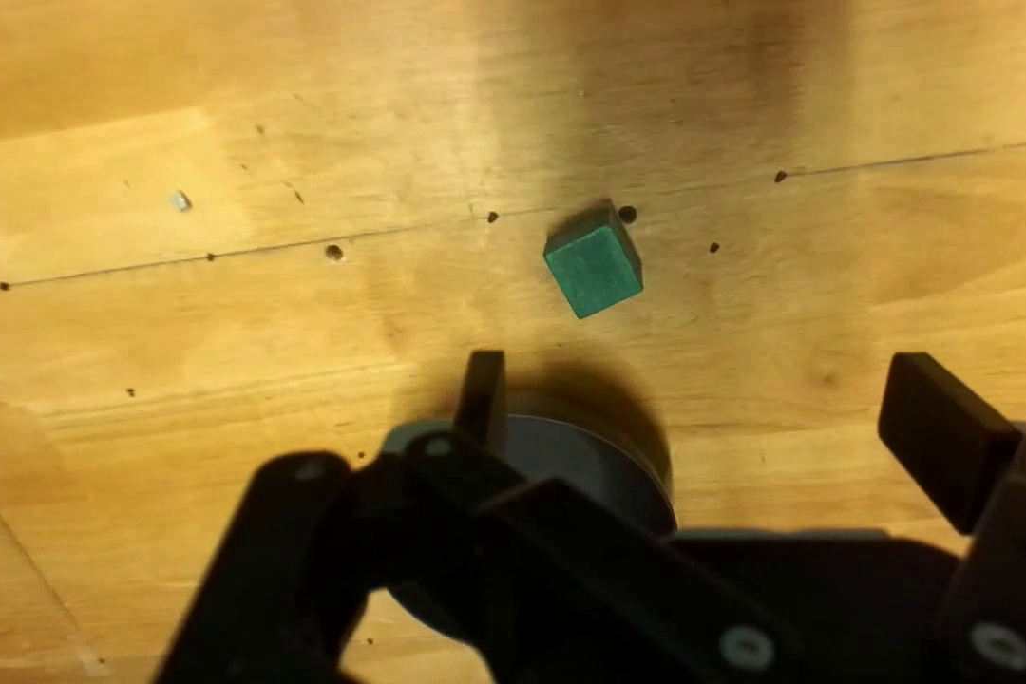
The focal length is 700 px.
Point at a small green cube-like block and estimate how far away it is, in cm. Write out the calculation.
Location: (592, 257)
Opposite edges: (556, 279), (631, 243)
Size in pixels = √((631 − 556)² + (279 − 243)²) = 83 px
Physical size ≈ 4.0 cm
Distance from the camera = focal length × physical size / size in pixels = 700 × 4.0 / 83 = 33.7 cm
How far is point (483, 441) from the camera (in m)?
0.12
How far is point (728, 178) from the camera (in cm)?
34.2
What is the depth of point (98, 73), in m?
0.34
